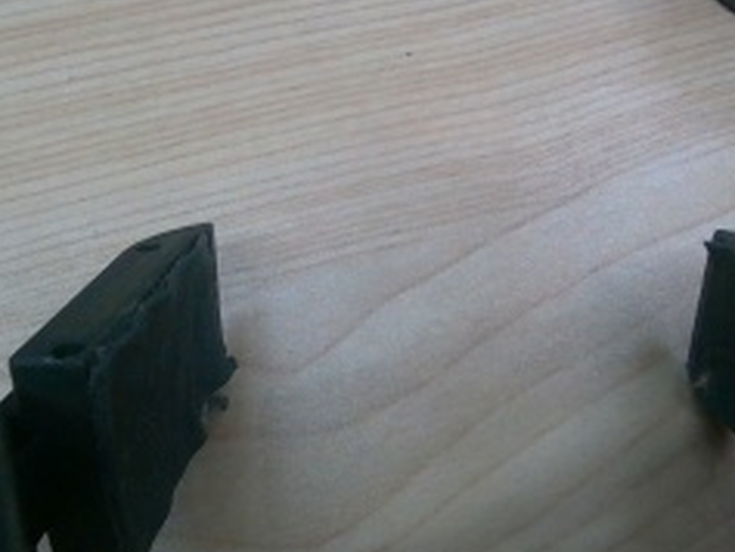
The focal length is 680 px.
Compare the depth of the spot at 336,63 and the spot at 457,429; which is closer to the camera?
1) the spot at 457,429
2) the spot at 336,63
1
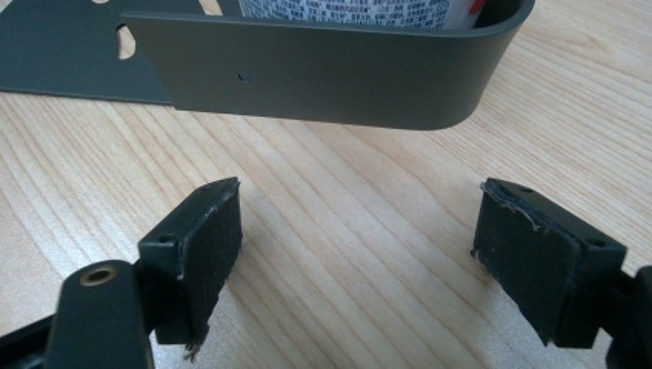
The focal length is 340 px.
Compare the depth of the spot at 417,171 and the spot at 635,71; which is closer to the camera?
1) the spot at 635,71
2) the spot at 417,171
2
